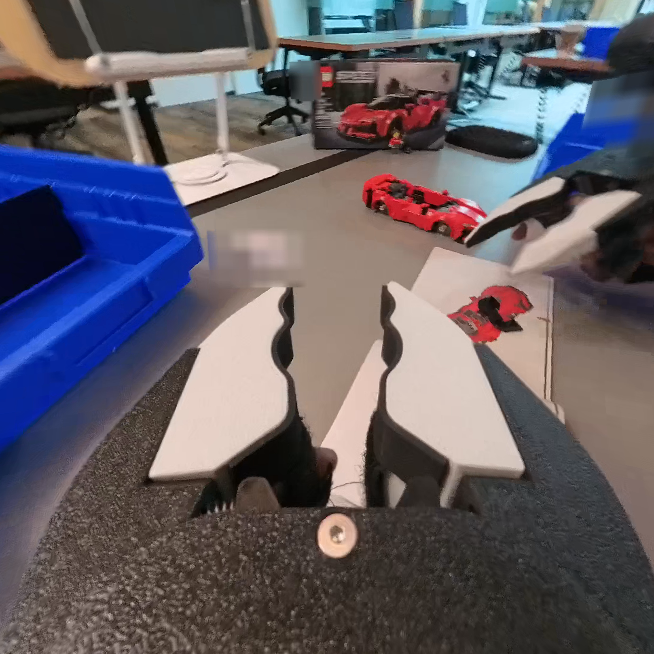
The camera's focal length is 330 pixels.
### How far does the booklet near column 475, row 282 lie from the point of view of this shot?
327 millimeters.

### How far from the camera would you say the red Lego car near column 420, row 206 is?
387 millimeters.

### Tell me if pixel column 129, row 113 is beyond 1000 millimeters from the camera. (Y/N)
N.

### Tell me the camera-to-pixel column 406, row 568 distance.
48 millimeters.

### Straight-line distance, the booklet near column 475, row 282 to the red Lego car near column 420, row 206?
124 millimeters.

